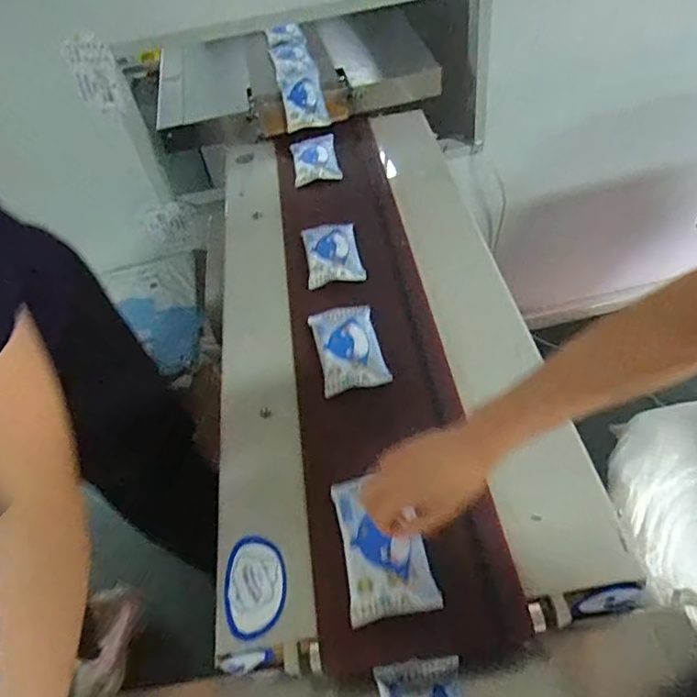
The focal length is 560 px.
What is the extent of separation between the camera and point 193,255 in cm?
134.8

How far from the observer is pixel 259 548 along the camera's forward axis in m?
0.59

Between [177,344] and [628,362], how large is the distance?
0.91 metres

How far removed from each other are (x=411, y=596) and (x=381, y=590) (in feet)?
0.09

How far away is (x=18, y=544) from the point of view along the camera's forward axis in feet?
1.58

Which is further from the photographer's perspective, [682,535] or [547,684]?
[547,684]

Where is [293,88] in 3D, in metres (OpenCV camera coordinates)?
(-0.113, -0.531, 1.137)

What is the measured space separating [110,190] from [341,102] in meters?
0.55

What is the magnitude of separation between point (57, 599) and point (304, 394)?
0.34 m

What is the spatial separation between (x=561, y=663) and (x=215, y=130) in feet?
3.94

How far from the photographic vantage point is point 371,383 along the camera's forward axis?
2.304 ft

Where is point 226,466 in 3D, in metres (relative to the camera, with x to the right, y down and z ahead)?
(-0.147, 0.141, 0.666)

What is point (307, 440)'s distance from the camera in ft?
2.24

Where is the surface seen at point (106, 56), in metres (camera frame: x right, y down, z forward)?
(-0.447, -0.540, 1.030)

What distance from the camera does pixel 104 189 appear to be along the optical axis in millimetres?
1250

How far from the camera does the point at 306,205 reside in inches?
38.62

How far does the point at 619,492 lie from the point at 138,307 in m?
0.98

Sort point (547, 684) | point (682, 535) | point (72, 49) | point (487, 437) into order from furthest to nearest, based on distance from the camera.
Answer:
point (72, 49) > point (547, 684) > point (682, 535) > point (487, 437)

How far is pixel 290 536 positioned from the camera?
23.53 inches

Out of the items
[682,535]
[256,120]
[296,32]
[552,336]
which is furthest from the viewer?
[552,336]

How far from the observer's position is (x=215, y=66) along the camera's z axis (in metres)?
1.24

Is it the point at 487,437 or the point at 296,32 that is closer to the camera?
the point at 487,437
